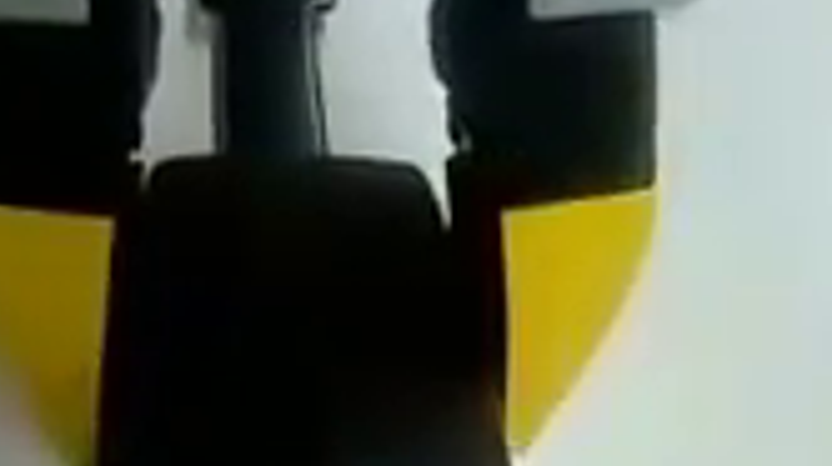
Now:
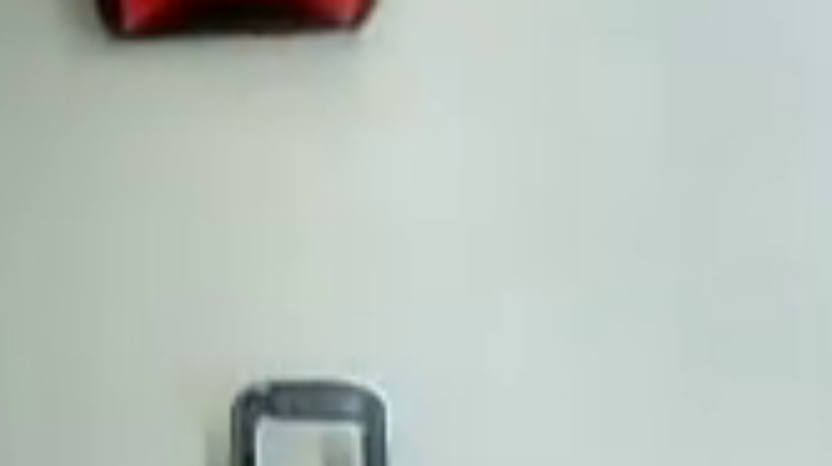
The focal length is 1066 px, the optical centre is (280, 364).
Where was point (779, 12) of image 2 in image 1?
out of view
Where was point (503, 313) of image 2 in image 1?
out of view
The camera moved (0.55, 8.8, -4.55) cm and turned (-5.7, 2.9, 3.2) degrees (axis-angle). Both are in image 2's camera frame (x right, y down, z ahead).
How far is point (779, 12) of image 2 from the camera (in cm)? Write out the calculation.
Same point in image 1: out of view, so can't triangulate
Estimated depth: about 21.9 cm
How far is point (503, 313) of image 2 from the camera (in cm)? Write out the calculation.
Same point in image 1: out of view, so can't triangulate
Estimated depth: about 17.3 cm
